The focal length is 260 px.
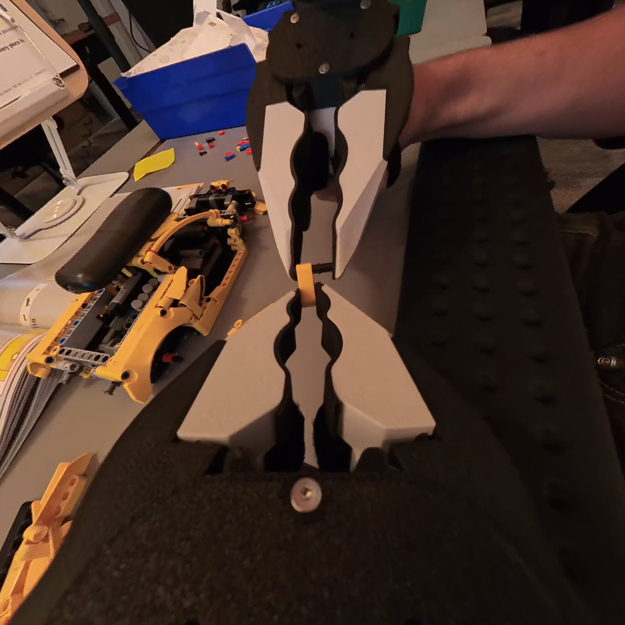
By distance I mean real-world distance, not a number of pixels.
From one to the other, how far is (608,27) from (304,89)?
0.802 ft

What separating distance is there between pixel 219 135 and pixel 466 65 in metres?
0.414

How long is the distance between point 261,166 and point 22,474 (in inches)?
11.21

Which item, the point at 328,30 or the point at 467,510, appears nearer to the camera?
the point at 467,510

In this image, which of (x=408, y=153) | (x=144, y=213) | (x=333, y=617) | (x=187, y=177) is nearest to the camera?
(x=333, y=617)

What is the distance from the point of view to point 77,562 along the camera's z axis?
4.5 centimetres

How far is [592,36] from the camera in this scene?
198 millimetres

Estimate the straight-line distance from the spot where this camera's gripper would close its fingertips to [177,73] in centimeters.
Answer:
50.5

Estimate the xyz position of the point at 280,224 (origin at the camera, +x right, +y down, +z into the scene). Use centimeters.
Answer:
(-1.8, -4.8, 14.4)

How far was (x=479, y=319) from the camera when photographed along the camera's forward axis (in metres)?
0.157

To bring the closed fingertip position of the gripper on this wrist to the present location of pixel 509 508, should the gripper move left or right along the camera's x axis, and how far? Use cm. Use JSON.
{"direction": "right", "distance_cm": 3.9}

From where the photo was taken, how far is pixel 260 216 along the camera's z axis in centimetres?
30.8

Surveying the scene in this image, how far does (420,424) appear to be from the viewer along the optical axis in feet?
0.218

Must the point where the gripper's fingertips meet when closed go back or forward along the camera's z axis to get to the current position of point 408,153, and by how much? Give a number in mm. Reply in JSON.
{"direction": "forward", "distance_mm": 152}

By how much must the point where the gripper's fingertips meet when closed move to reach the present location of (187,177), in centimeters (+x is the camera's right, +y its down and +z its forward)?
(-19.7, -19.8, 26.1)

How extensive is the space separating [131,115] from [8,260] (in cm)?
220.0

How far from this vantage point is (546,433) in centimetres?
12.0

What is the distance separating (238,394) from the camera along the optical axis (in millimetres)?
74

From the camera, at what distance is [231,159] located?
0.412m

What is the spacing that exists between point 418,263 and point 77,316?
27.7cm

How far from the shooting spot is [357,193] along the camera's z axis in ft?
0.439

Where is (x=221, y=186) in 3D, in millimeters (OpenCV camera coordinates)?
(-107, -148, 309)

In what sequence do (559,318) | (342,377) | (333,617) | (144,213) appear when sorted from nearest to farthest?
(333,617), (342,377), (559,318), (144,213)

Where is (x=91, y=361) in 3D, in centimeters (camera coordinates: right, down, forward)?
(-15.5, 3.5, 18.5)

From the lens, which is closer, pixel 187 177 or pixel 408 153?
pixel 408 153

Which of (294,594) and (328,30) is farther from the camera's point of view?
(328,30)
